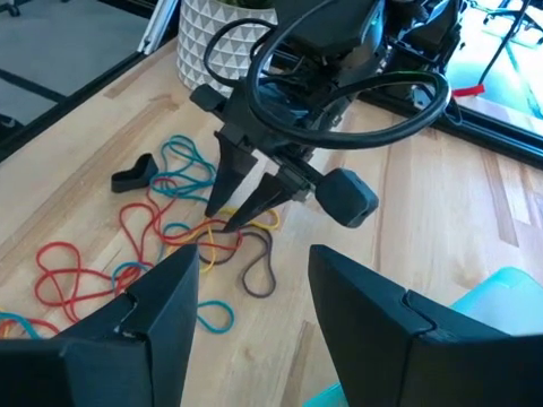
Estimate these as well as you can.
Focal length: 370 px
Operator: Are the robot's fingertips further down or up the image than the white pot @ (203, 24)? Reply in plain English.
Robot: In the image, the robot's fingertips appear further down.
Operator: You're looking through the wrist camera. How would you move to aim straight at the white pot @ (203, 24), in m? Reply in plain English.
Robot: 0.041 metres to the left and 0.099 metres up to line up with the white pot.
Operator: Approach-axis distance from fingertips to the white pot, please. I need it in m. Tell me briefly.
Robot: Around 0.383 metres to go.
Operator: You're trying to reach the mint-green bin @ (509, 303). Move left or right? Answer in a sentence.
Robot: I'm going with right.
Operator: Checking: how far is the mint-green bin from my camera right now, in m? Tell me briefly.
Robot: 0.306 metres from the camera.
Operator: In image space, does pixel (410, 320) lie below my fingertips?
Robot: Yes.
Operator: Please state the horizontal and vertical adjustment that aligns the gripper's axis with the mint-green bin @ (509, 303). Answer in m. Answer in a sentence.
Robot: Aligning the claw with the mint-green bin @ (509, 303) in the gripper's frame takes 0.225 metres to the right and 0.132 metres down.
